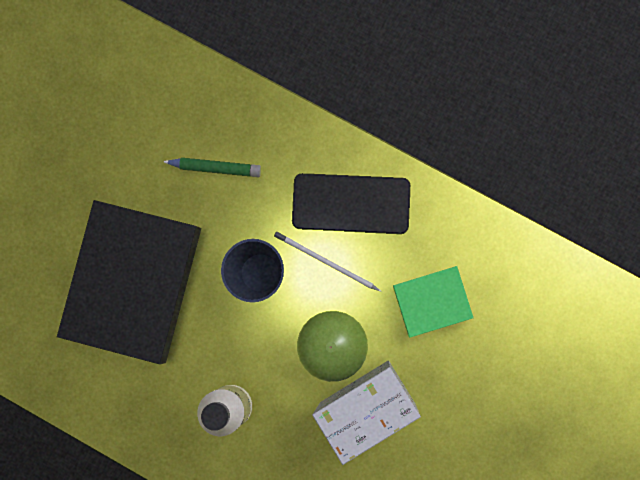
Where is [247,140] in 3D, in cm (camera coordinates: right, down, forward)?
(-8.9, -12.2, 126.8)

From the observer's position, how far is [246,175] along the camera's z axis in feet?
4.115

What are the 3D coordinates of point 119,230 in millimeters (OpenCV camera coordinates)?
(-240, -11, 1232)

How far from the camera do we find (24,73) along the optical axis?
1289 mm

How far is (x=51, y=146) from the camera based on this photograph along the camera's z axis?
1.281 meters

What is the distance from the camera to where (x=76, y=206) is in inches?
50.16

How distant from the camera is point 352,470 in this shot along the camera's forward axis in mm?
1233

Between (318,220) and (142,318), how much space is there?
0.789 feet

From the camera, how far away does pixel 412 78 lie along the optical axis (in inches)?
82.60

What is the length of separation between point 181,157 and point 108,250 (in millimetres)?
144

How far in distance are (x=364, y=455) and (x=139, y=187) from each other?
1.398 feet

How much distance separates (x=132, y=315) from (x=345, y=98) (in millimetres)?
996

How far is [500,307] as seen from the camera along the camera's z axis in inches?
48.67

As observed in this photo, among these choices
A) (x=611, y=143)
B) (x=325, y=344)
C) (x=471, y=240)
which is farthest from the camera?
(x=611, y=143)

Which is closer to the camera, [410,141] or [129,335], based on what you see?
[129,335]

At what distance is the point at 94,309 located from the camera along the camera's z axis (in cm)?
122.7

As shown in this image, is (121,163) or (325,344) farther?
(121,163)
